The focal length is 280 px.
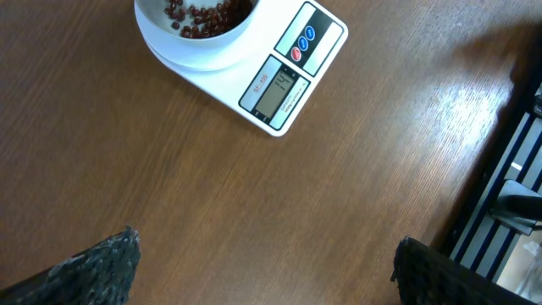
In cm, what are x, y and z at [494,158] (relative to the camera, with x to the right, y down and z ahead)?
(25.9, 0.7, 31.7)

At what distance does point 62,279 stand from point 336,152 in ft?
0.956

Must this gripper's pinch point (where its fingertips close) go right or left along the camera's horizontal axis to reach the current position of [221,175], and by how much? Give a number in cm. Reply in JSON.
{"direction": "left", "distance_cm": 5.7}

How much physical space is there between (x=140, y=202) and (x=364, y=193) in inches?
10.29

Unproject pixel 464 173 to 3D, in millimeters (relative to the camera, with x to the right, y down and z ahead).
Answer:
(231, 24, 326)

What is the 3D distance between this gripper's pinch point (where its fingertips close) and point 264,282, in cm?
24.9

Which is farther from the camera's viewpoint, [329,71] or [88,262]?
[329,71]

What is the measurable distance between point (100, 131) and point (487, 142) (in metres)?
0.461

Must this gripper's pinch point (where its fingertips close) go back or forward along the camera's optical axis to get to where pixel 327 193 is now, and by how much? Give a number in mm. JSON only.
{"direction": "forward", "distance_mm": 227}

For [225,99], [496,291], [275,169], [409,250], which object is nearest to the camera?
[496,291]

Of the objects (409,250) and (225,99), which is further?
(225,99)

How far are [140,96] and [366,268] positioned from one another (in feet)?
1.094

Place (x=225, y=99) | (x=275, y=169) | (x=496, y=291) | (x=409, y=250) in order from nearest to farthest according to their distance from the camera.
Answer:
1. (x=496, y=291)
2. (x=409, y=250)
3. (x=225, y=99)
4. (x=275, y=169)

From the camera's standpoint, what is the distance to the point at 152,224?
316 mm

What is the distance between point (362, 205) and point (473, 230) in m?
0.126

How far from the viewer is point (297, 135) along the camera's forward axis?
0.324 m

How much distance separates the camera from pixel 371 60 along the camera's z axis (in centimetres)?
33.0

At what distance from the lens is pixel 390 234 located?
1.054 feet

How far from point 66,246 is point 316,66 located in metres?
0.353

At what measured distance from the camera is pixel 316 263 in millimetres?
318

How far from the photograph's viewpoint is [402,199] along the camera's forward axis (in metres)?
0.323

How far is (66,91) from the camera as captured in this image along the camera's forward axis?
12.63 inches

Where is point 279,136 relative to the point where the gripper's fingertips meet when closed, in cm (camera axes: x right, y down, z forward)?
(1.0, -5.3, 22.8)

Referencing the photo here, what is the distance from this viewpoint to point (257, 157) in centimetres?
32.2

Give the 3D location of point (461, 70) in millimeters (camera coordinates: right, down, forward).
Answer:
(231, -100, 332)

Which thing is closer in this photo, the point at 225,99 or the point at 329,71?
the point at 225,99

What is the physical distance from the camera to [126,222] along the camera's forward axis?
0.315 m
